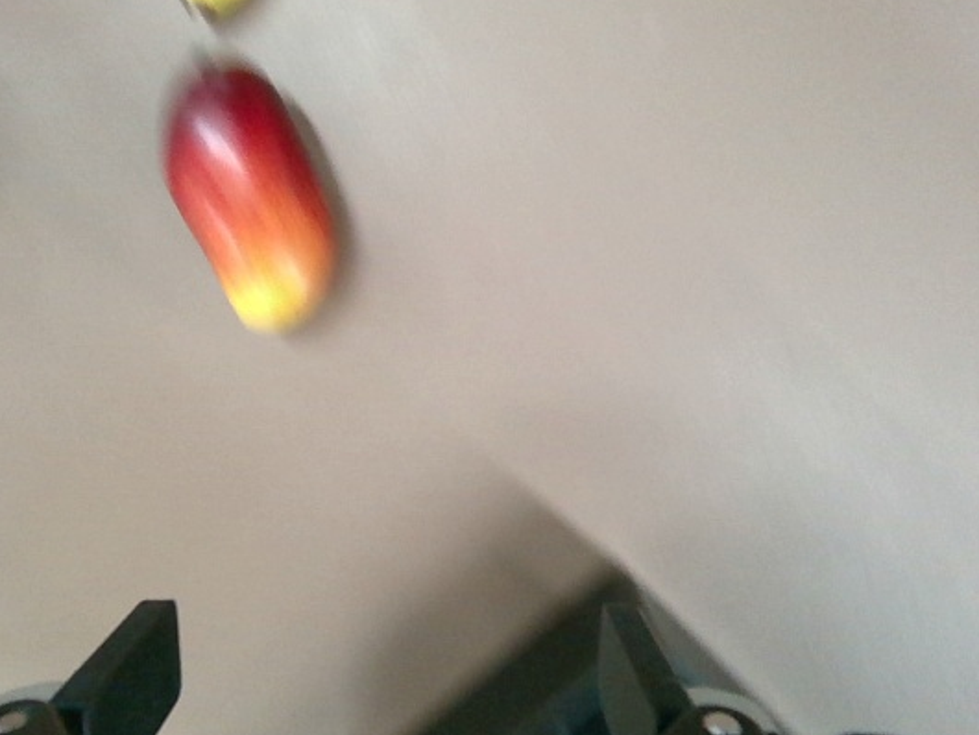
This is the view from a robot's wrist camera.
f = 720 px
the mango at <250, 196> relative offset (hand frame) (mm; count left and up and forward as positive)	(71, 126, 163)
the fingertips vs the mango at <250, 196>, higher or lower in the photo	lower
